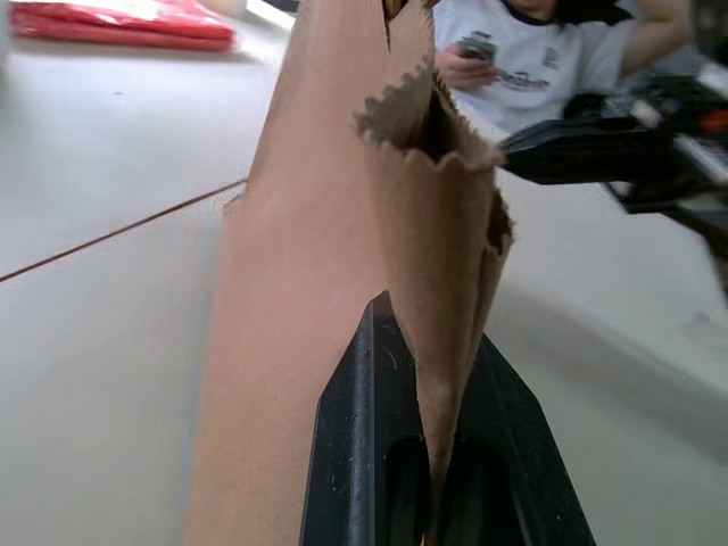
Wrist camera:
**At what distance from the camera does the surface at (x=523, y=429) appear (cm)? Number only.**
6.2

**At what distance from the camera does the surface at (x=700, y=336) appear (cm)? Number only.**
35.6

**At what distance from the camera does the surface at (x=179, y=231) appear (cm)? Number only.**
24.0

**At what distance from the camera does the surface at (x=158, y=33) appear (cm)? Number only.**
41.4

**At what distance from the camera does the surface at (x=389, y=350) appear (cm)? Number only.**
6.9

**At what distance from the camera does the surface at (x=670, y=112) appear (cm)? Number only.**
20.9

